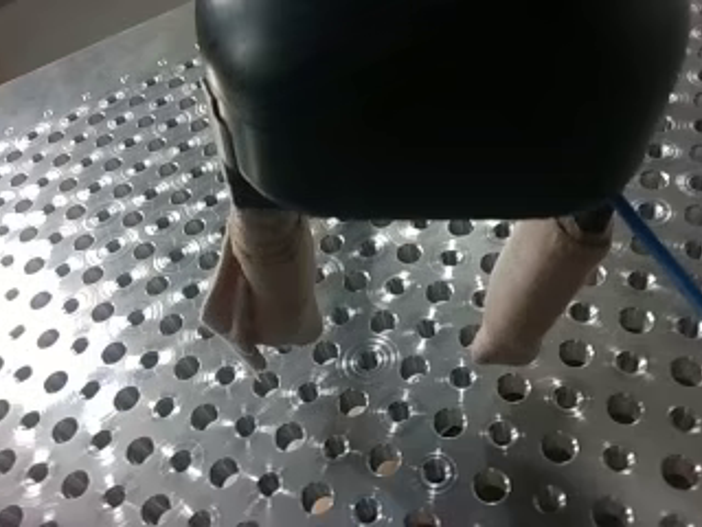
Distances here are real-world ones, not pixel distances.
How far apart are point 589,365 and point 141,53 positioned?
0.900 feet

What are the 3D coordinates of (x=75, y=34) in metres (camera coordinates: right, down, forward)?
(-0.784, -0.653, 1.950)

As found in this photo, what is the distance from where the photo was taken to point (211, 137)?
286mm

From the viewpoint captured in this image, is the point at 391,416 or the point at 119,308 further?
the point at 119,308

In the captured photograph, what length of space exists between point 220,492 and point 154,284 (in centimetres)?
8.7

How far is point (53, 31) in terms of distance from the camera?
6.507 ft

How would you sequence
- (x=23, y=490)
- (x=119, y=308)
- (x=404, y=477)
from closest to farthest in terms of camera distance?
1. (x=404, y=477)
2. (x=23, y=490)
3. (x=119, y=308)

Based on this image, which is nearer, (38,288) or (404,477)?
(404,477)

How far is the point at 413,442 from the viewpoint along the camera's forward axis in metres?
0.175

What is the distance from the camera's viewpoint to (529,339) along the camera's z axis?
0.483 feet

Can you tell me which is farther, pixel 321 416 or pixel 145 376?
pixel 145 376

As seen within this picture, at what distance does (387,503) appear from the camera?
16.6cm

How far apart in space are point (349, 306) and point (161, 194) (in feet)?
0.340

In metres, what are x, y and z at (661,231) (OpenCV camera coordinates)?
(0.094, -0.010, 0.201)

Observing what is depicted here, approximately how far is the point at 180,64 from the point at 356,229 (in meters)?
0.156

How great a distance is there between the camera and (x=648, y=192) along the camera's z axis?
21.2cm

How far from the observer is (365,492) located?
6.67 inches

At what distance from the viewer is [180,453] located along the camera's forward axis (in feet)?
0.620

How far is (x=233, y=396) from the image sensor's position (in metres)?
0.198

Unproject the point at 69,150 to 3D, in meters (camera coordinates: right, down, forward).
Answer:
(-0.125, -0.050, 0.303)

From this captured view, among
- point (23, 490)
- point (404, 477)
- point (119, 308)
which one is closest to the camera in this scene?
point (404, 477)

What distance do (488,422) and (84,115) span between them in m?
0.245
